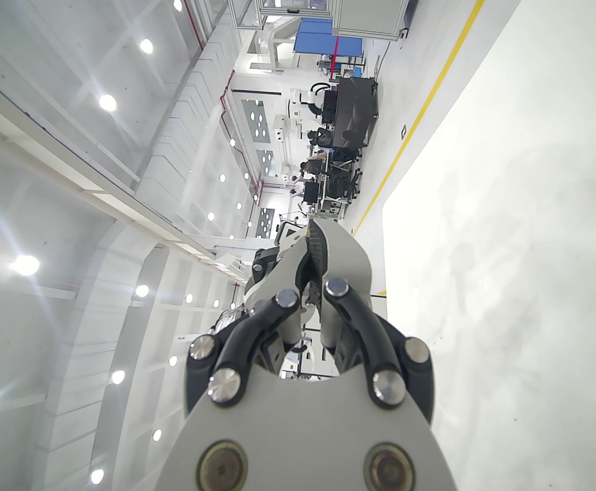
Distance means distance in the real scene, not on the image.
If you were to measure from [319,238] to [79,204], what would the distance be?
2965mm

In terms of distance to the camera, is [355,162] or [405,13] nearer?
[405,13]

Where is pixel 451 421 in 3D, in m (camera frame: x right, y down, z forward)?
(0.215, 0.256, 0.286)

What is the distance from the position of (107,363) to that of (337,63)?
6475 millimetres

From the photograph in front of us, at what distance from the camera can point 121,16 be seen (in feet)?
6.775

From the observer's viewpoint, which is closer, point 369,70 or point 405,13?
point 405,13

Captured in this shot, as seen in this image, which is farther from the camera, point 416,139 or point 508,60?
point 416,139

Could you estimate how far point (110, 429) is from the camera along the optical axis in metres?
2.635

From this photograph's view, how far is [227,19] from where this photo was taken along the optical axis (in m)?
3.499

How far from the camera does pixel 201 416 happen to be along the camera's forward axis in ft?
0.173

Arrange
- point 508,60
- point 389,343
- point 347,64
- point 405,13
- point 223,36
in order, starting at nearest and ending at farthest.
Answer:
1. point 389,343
2. point 508,60
3. point 405,13
4. point 223,36
5. point 347,64

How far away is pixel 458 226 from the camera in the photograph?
0.309m

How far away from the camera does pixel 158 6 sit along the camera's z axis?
2.460 metres

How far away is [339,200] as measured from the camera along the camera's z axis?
14.300 feet

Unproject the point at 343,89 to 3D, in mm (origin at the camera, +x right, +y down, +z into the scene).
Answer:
(717, -2212, 3287)

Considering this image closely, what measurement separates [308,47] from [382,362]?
634.4cm

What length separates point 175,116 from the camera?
9.654 feet

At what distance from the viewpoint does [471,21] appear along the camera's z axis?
119.6cm

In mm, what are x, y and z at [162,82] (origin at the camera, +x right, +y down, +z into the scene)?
(-1772, -2052, 2811)

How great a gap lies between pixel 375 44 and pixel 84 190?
4.653m

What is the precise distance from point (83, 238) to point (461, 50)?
359.4 centimetres

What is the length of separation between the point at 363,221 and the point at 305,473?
357.1cm

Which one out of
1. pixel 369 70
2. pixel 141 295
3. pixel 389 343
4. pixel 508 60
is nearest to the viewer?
pixel 389 343
